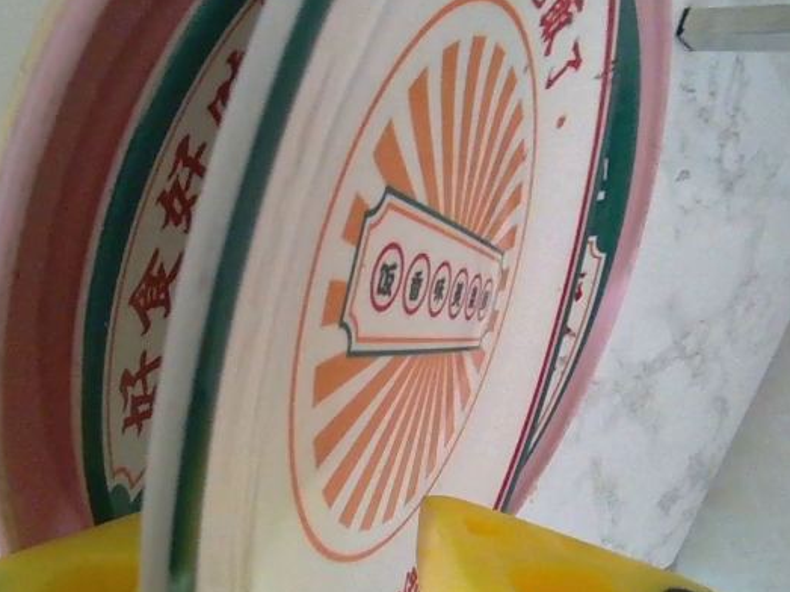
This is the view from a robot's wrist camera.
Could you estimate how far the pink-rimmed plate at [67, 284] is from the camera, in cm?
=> 7.9
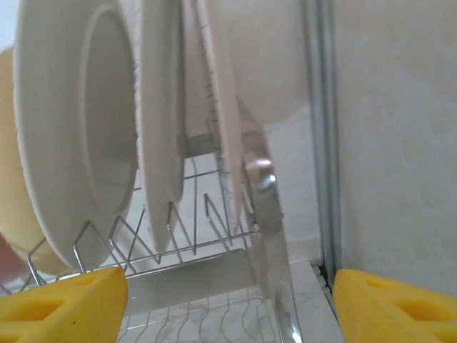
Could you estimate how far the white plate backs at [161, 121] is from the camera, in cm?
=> 14.7
